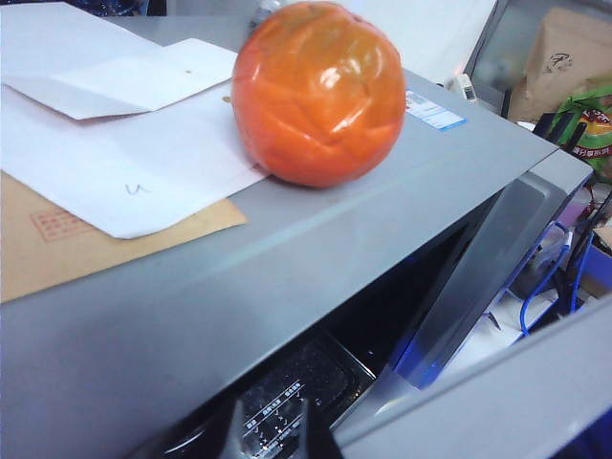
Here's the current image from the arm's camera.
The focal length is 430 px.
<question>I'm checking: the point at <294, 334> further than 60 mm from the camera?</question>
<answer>yes</answer>
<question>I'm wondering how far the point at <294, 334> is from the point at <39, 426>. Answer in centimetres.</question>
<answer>~6.9 cm</answer>
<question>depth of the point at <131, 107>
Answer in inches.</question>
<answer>~8.4 in</answer>
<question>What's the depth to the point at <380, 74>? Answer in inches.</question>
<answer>~6.5 in</answer>
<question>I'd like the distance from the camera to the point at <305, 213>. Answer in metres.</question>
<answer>~0.188 m</answer>
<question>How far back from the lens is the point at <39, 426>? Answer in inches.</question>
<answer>~3.9 in</answer>
